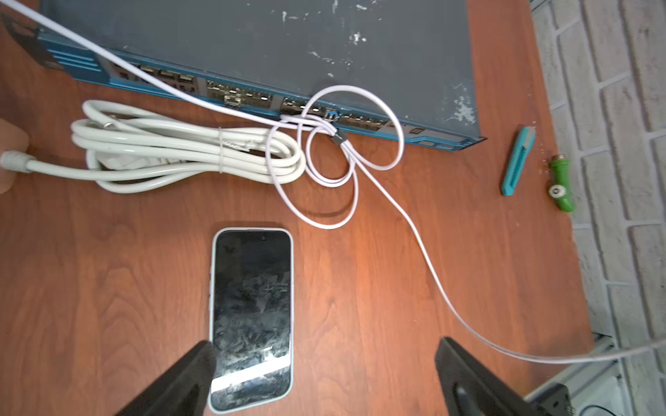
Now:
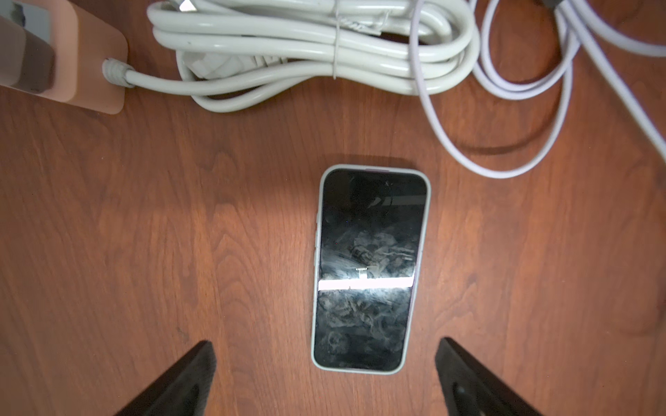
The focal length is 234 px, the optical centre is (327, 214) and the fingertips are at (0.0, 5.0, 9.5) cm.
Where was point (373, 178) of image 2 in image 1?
[254, 235]
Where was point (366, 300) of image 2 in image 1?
[256, 332]
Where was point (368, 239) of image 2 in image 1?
[253, 280]
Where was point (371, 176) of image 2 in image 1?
[252, 235]
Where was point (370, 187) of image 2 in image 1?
[252, 242]
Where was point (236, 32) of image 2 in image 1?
[147, 144]
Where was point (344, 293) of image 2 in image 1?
[237, 329]
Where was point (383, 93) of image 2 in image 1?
[255, 182]
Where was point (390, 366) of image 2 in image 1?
[282, 389]
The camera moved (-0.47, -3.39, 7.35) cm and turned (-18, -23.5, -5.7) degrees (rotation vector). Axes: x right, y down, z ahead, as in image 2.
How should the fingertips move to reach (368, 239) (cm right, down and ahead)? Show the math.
Same point in image 1: (253, 280)
Lens distortion: small, but non-square pixels can throw off triangulation
Depth by eye: about 16.4 cm
Right of the camera = (x - centre x) * depth / focal length = (368 - 327) * 16.4 / 234 = 2.9 cm
Down from the camera = (y - centre y) * depth / focal length = (239 - 214) * 16.4 / 234 = 1.8 cm
From the fingertips = (right, down, depth) - fingertips = (2.9, 1.8, 16.4) - (0.0, 5.0, 9.5) = (2.9, -3.2, 6.9) cm
Between the fingers? no
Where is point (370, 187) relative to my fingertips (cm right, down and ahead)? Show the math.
Same point in image 1: (252, 242)
Lens distortion: small, but non-square pixels can throw off triangulation
Depth by eye: about 15.7 cm
Right of the camera = (x - centre x) * depth / focal length = (370 - 327) * 15.7 / 234 = 2.9 cm
Down from the camera = (y - centre y) * depth / focal length = (187 - 214) * 15.7 / 234 = -1.8 cm
From the fingertips = (right, down, depth) - fingertips = (2.9, -1.8, 15.7) - (0.0, 5.0, 9.5) = (2.9, -6.8, 6.2) cm
Between the fingers? no
